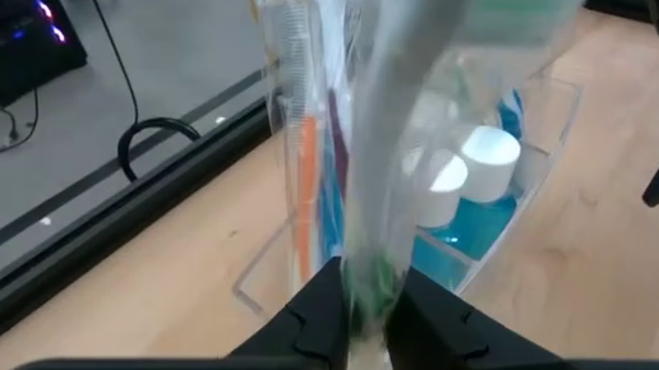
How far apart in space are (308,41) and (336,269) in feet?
0.205

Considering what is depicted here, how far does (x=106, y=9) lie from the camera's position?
2479 mm

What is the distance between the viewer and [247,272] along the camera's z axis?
227 millimetres

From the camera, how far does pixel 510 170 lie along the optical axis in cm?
15.0

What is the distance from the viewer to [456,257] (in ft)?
0.479

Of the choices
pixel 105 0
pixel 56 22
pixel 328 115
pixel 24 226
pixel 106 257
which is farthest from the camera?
pixel 105 0

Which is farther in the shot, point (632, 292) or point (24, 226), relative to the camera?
point (24, 226)

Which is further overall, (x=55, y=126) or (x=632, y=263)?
(x=55, y=126)

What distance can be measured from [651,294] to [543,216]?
0.064 metres

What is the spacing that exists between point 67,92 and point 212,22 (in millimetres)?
847

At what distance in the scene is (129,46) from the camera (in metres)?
2.153

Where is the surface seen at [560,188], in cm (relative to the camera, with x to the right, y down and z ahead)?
(14.5, 0.2, 26.1)

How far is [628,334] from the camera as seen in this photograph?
0.196 metres

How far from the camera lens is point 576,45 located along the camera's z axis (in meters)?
0.378

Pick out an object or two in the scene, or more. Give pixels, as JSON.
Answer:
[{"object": "orange brush", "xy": [304, 188]}, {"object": "wrapped brush", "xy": [404, 143]}]

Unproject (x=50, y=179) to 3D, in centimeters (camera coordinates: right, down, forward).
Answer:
(-102.8, -2.1, 149.9)

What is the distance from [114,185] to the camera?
57.51 inches

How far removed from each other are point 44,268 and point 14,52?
212.6 centimetres
